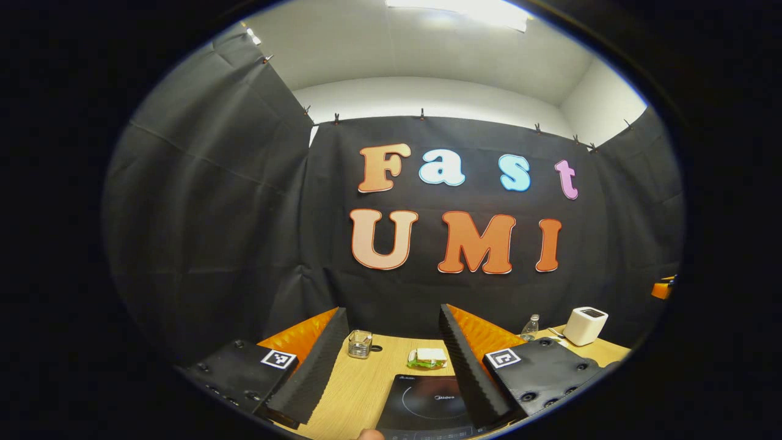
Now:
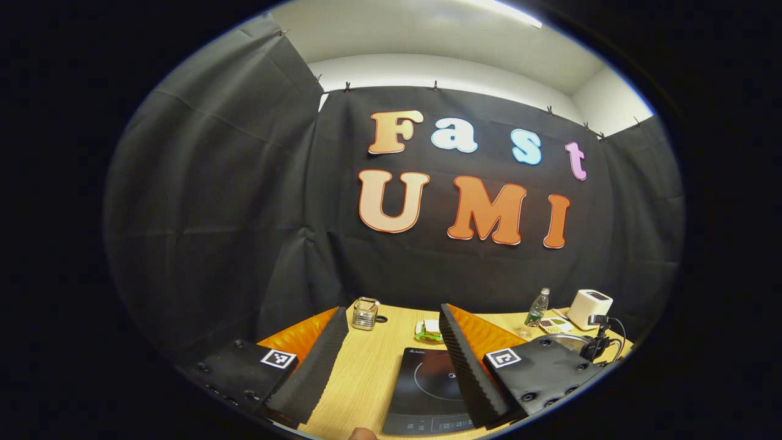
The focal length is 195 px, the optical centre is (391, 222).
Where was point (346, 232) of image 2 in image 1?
[341, 268]
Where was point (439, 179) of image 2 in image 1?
[428, 216]
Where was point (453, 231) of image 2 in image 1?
[443, 266]
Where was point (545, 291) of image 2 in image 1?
[534, 317]
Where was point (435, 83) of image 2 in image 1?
[421, 111]
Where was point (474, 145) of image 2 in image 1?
[461, 177]
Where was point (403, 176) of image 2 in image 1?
[392, 214]
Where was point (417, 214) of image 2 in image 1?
[408, 252]
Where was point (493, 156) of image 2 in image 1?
[481, 187]
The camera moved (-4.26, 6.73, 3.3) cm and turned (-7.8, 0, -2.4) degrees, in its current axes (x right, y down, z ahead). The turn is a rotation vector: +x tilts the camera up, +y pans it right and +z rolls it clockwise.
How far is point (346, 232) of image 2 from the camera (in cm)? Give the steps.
Match in image 1: (341, 268)
Lens distortion: too large to triangulate
Depth by eye ≈ 89.9 cm
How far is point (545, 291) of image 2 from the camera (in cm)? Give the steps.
Match in image 1: (534, 317)
Lens distortion: too large to triangulate
Depth by eye ≈ 44.7 cm
